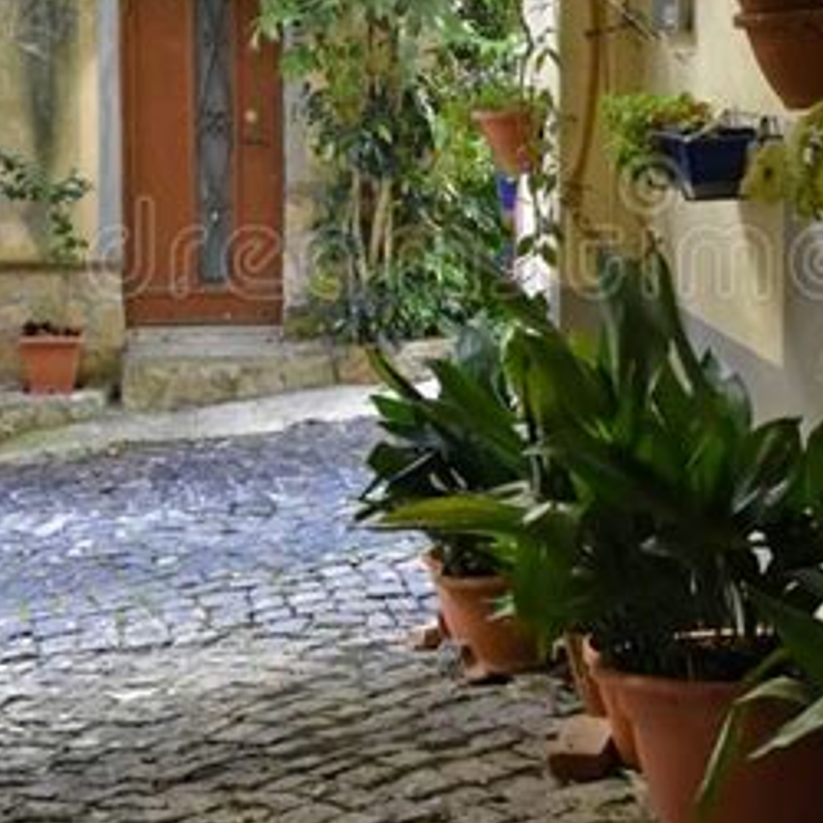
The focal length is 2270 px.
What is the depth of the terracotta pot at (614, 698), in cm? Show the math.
Edge pixels: (589, 642), (636, 770)
Actual size ~ 23.7 cm
Apparent size = sqrt((636 - 589)**2 + (770 - 642)**2) = 136 px
Distance from the camera = focal length * actual size / apparent size = 2270 * 23.7 / 136 = 395.6 cm
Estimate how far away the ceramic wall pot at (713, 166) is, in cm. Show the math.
Edge pixels: (655, 143), (756, 143)
Actual size ~ 22.5 cm
Apparent size = 756 - 655 = 101 px
Distance from the camera = focal length * actual size / apparent size = 2270 * 22.5 / 101 = 505.7 cm
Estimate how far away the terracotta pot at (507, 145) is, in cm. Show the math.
Edge pixels: (511, 104), (511, 177)
Actual size ~ 21.4 cm
Apparent size = 177 - 104 = 73 px
Distance from the camera = focal length * actual size / apparent size = 2270 * 21.4 / 73 = 665.5 cm
